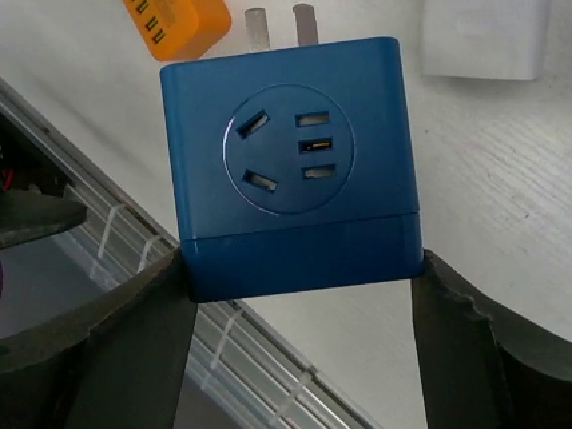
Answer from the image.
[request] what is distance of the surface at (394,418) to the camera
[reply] 36.5cm
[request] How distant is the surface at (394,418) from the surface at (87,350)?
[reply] 32.7cm
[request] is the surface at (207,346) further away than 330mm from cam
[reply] yes
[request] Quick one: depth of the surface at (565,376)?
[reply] 5.8cm
